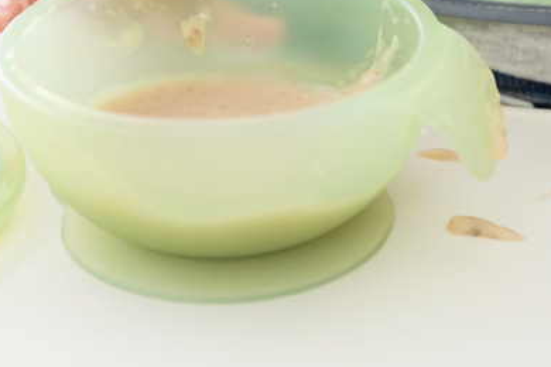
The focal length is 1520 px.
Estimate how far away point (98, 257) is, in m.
0.439
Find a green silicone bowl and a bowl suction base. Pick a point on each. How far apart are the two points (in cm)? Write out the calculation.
Green silicone bowl: at (238, 153), depth ≈ 40.4 cm
Bowl suction base: at (229, 271), depth ≈ 43.4 cm
Difference in the image plane ≈ 3.6 cm
Depth difference = 43.4 - 40.4 = 3.0 cm
Distance = sqrt(difference in the image plane^2 + depth difference^2) = sqrt(3.6^2 + 3.0^2) = 4.7 cm
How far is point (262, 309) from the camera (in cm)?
42.3
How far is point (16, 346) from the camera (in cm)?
40.9
